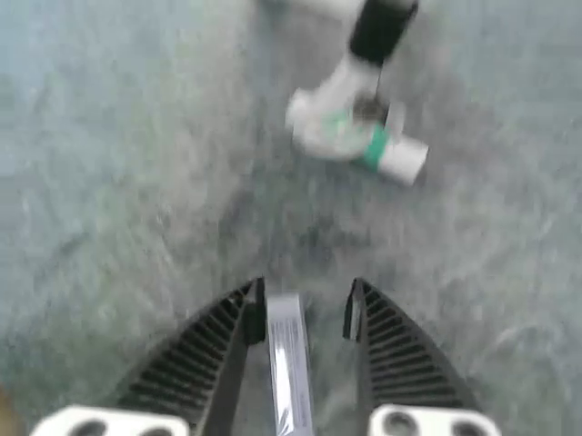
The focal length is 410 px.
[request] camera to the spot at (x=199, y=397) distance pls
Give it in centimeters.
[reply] 8.4 centimeters.
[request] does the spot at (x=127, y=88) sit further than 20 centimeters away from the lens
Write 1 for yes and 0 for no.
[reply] 1
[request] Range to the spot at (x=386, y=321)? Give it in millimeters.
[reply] 108 millimeters.
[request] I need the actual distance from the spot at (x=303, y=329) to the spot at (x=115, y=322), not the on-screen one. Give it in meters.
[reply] 0.090 meters.
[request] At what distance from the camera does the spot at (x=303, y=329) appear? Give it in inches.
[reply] 7.9 inches.
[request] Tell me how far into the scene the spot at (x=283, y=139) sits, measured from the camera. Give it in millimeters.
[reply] 256 millimeters.
